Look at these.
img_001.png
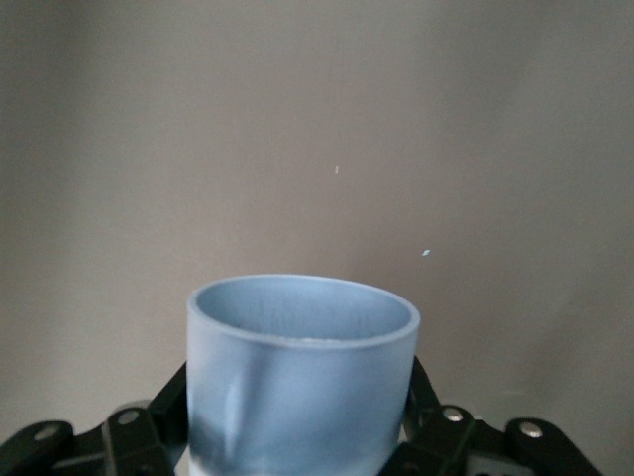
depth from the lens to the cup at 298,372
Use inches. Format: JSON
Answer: {"estimate_in": 5.0}
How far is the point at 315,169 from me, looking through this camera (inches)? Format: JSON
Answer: {"estimate_in": 17.5}
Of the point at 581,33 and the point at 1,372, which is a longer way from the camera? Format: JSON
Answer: {"estimate": "point at 1,372"}
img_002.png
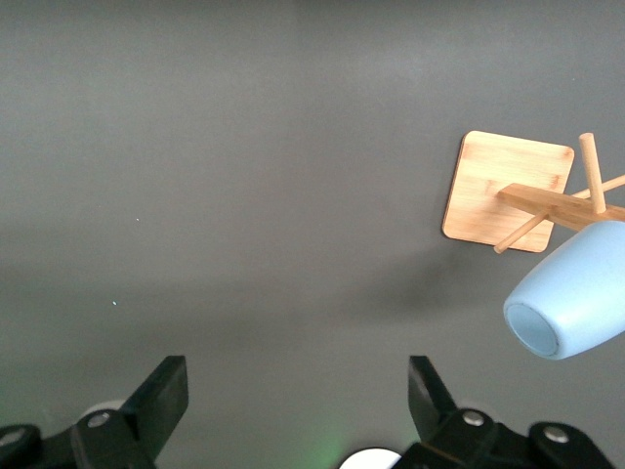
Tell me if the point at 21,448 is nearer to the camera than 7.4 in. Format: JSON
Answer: {"estimate": true}
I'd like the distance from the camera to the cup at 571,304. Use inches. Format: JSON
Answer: {"estimate_in": 10.6}
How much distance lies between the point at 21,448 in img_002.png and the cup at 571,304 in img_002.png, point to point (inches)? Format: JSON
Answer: {"estimate_in": 12.3}
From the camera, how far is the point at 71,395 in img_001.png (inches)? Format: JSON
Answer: {"estimate_in": 22.7}
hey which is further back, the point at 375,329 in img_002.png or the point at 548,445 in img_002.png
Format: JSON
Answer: {"estimate": "point at 375,329 in img_002.png"}
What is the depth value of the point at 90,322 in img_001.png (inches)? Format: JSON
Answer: {"estimate_in": 20.8}
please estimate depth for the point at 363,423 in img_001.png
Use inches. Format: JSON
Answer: {"estimate_in": 5.7}
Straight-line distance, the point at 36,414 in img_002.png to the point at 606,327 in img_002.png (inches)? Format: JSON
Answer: {"estimate_in": 34.8}
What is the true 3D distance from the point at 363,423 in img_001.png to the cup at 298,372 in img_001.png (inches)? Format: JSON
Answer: {"estimate_in": 1.6}
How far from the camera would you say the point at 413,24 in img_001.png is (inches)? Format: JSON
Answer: {"estimate_in": 15.3}
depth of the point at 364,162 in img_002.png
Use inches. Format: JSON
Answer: {"estimate_in": 22.4}
